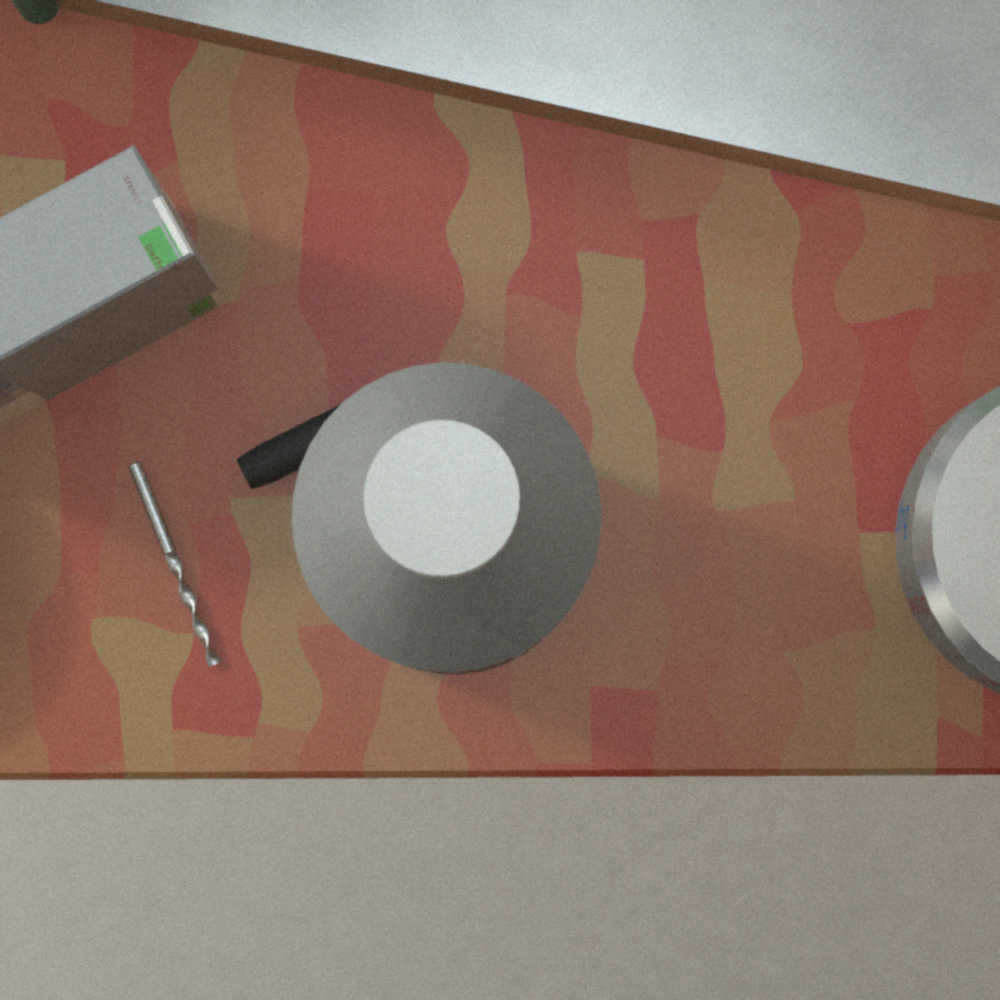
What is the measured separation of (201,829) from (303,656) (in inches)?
29.36

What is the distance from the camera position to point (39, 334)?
562mm

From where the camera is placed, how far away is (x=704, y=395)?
2.078 feet

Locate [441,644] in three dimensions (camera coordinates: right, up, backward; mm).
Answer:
(-12, -30, -504)

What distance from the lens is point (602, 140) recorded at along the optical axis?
639 millimetres

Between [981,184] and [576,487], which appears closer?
[576,487]

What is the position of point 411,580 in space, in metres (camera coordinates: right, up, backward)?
(-0.018, -0.016, -0.486)

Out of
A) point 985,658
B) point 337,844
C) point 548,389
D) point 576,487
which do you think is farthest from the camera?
point 337,844

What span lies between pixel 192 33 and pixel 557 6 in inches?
3.80

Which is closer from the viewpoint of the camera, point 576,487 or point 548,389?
point 576,487

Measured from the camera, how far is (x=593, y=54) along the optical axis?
623 millimetres

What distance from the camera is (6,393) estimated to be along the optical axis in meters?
0.60

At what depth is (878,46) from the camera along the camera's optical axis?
24.52 inches

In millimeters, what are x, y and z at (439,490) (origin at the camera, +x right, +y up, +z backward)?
(-12, 2, -465)

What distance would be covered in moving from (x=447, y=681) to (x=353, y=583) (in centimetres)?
13.3

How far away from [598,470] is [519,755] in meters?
0.08

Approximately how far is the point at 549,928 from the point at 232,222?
782mm

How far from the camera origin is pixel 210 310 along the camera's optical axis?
2.076ft

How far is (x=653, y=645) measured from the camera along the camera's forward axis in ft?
2.06

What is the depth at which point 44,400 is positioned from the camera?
630mm

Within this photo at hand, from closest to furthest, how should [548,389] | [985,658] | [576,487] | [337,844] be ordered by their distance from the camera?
[576,487] < [985,658] < [548,389] < [337,844]

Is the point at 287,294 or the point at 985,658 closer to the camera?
the point at 985,658
